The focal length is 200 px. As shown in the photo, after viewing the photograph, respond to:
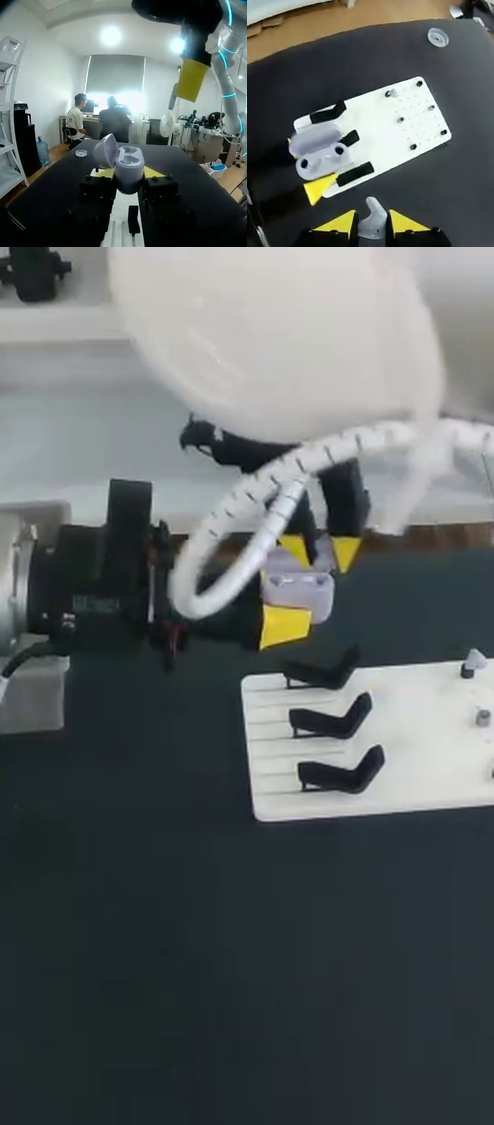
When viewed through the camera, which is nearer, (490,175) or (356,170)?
(356,170)

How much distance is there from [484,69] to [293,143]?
553 mm

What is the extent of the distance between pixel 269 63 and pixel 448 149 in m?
0.449

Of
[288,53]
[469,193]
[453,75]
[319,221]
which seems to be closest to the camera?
[319,221]

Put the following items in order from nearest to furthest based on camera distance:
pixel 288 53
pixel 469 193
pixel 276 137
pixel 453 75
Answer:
pixel 276 137 < pixel 469 193 < pixel 288 53 < pixel 453 75

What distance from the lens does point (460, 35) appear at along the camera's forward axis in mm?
516

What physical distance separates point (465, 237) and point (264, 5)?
5.821ft

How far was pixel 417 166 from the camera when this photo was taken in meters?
0.380

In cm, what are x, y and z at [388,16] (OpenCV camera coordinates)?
(13.9, -90.6, 145.4)

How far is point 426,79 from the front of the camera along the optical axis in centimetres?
44.3

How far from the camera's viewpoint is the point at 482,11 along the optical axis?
132.2cm

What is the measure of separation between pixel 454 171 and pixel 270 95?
0.431 metres

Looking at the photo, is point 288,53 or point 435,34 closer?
point 288,53

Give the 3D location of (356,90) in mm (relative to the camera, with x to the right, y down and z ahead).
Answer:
(-28, -69, 406)

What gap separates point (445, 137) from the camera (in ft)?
1.317

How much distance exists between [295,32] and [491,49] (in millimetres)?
1303

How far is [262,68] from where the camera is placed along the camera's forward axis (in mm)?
389

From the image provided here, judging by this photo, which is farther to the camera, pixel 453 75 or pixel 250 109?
pixel 453 75

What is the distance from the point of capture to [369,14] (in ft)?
4.693

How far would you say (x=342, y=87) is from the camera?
403 mm

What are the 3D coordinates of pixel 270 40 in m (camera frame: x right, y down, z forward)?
(-0.752, -0.639, 1.242)

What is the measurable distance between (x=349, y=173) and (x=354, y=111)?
12.3 centimetres

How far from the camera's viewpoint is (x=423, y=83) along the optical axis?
42.9cm
